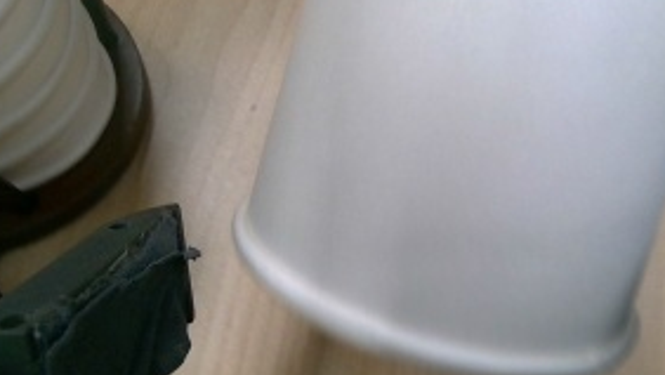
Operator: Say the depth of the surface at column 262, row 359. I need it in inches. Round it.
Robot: The distance from the camera to the surface at column 262, row 359 is 6 inches.
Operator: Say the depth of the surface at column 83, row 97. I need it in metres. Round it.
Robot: The z-distance from the camera to the surface at column 83, row 97 is 0.17 metres.
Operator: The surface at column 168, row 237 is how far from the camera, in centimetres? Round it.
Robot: The surface at column 168, row 237 is at a depth of 8 centimetres.
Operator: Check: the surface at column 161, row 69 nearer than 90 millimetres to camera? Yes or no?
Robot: No
